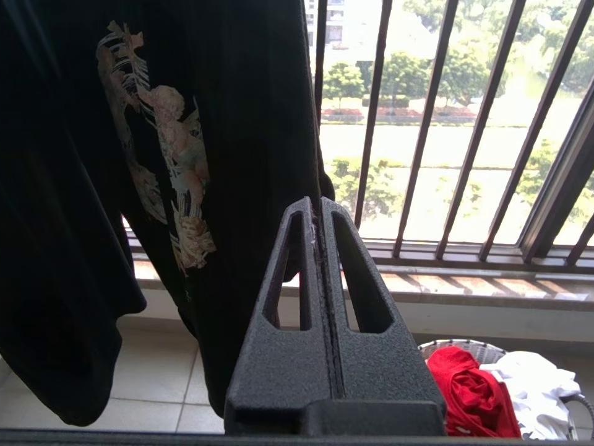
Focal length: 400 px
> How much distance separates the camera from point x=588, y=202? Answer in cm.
111.4
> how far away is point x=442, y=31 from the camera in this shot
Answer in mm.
846
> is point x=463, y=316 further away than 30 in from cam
yes
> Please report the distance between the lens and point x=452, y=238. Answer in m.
1.217
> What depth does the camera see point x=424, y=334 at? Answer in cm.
127.8
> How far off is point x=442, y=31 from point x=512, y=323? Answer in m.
0.849
